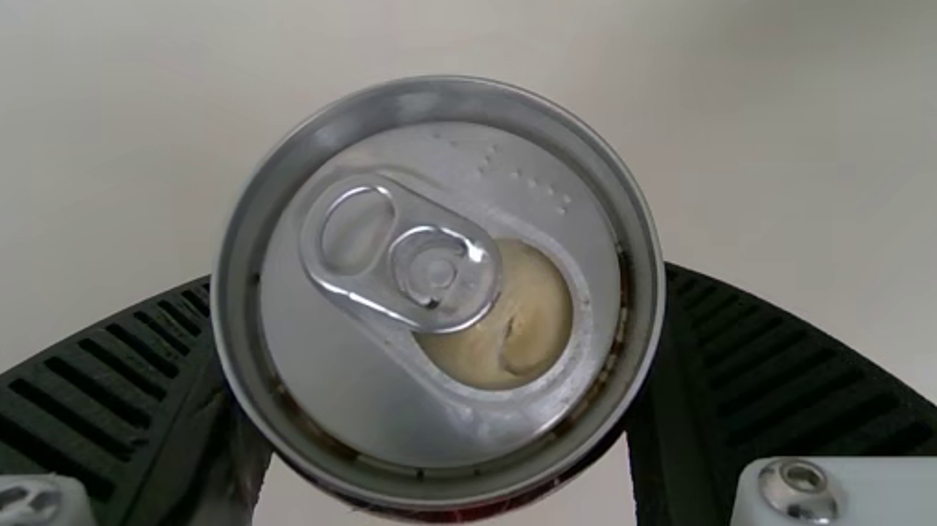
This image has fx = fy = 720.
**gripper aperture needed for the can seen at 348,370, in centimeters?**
6.2

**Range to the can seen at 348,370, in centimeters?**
9.9

